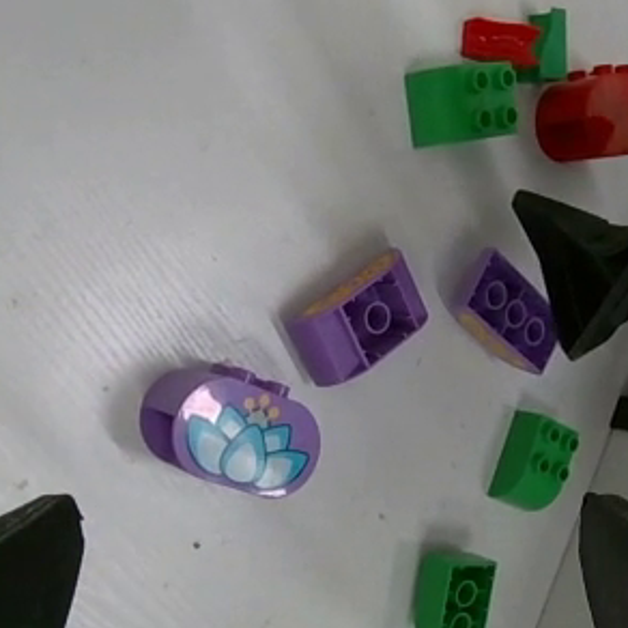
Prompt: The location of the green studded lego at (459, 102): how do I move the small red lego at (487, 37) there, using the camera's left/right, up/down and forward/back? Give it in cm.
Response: 1.4cm to the left; 3.5cm down; 1.4cm back

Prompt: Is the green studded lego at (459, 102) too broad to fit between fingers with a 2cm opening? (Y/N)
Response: Y

